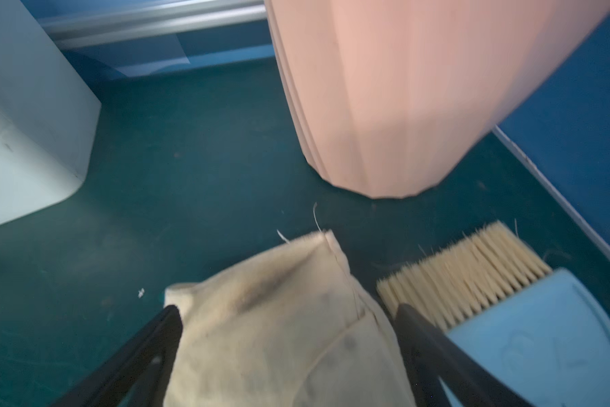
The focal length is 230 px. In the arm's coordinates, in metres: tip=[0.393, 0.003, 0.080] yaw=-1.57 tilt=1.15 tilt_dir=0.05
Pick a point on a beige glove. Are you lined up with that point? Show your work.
Beige glove: pixel (269, 318)
Spot straight below the gripper: (294, 349)
Offset right in the image: about -0.017 m
Offset up in the image: about 0.017 m
Image right, in the arm's axes = (cos(yaw), sin(yaw)) = (cos(-1.57), sin(-1.57)) = (0.001, -1.000)
Image up, in the arm's axes = (-sin(yaw), cos(yaw)) = (1.000, 0.001)
Move = offset right * image right + offset up * image up = -0.017 * (0.001, -1.000) + 0.017 * (1.000, 0.001) = (0.017, 0.017) m
New position = tip + move = (0.393, 0.003) + (0.017, 0.017) = (0.410, 0.020) m
Distance to move = sqrt(0.017^2 + 0.017^2) = 0.024 m
Lined up (within 0.02 m)? 0.024 >= 0.02, so no
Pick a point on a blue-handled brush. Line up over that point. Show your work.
Blue-handled brush: pixel (469, 268)
Spot straight below the gripper: (294, 349)
Offset right in the image: about 0.127 m
Offset up in the image: about 0.047 m
Image right, in the arm's axes = (cos(yaw), sin(yaw)) = (cos(-1.57), sin(-1.57)) = (0.001, -1.000)
Image up, in the arm's axes = (-sin(yaw), cos(yaw)) = (1.000, 0.001)
Move = offset right * image right + offset up * image up = 0.127 * (0.001, -1.000) + 0.047 * (1.000, 0.001) = (0.047, -0.127) m
New position = tip + move = (0.393, 0.003) + (0.047, -0.127) = (0.440, -0.124) m
Distance to move = sqrt(0.047^2 + (-0.127)^2) = 0.135 m
Lined up before moving (within 0.02 m)? 0.135 >= 0.02, so no
